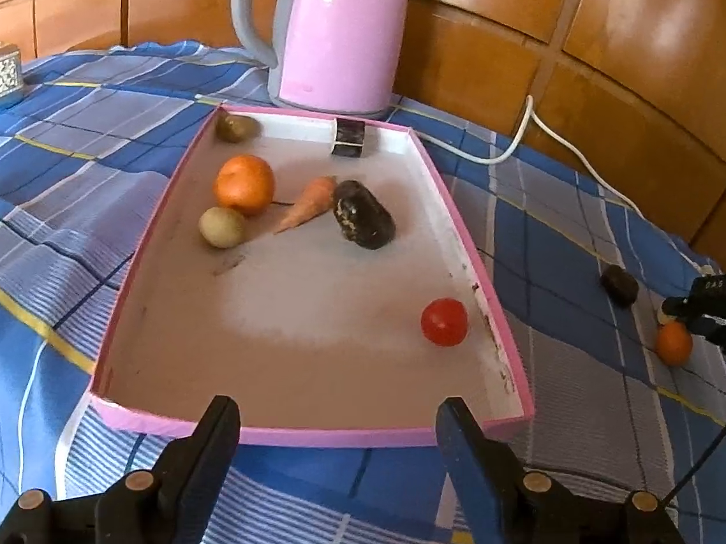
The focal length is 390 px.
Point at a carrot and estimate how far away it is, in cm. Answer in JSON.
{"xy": [316, 198], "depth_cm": 26.0}
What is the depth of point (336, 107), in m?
0.378
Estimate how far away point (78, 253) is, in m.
0.200
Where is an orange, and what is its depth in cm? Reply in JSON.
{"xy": [245, 181], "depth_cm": 23.4}
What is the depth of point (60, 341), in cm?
16.6
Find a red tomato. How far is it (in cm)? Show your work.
Location: (443, 319)
Edges: (420, 322), (467, 322)
Size in pixels = 467 - 420 = 47 px
Physical size ≈ 2.5 cm
Depth = focal length × physical size / size in pixels = 390 × 2.5 / 47 = 20.7 cm
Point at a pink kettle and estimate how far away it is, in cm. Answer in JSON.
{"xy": [330, 57], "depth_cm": 34.3}
